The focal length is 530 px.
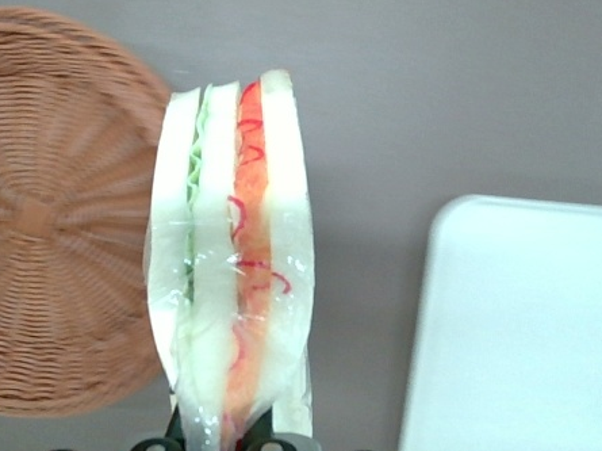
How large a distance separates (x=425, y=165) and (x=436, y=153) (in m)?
0.01

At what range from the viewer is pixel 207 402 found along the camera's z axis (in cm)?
12.8

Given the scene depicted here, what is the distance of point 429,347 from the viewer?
1.452 ft

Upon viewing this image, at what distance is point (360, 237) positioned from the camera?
42.8cm

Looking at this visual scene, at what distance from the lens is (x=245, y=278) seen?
0.451ft

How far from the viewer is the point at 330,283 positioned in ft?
1.42

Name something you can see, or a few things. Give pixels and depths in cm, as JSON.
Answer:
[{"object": "plastic-wrapped triangular sandwich", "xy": [234, 301], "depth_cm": 13.5}]

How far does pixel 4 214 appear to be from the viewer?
0.40 metres

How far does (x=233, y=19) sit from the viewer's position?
0.40m

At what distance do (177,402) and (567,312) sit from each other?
0.40 metres

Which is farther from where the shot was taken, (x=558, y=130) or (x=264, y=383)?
(x=558, y=130)

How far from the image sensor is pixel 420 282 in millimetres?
437

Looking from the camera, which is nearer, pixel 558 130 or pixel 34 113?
pixel 34 113

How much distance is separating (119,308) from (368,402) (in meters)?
0.23

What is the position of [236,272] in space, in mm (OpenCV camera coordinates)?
(-17, 13, 138)

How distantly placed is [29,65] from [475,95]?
335 millimetres

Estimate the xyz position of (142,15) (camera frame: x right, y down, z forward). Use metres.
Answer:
(-0.120, -0.158, 0.392)
